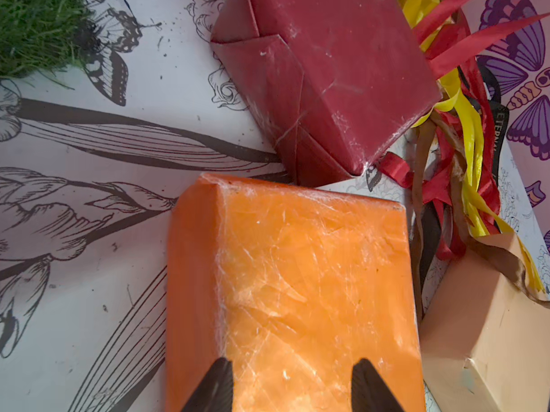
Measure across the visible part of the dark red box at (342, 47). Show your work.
Actual size ~ 14.4 cm
Endpoints: (243, 97), (404, 17)
Size in pixels = sqrt((404 - 243)**2 + (97 - 17)**2) = 180 px
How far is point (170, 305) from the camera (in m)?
0.168
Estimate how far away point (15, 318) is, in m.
0.143
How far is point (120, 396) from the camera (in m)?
0.159
